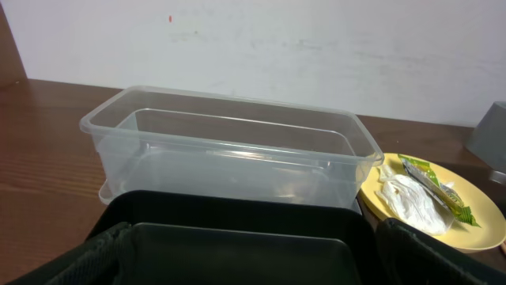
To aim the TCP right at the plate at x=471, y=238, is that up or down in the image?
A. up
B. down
B

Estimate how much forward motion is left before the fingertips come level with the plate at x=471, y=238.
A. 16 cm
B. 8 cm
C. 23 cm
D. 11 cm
A

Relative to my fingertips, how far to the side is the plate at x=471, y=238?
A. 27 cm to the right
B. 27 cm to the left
A

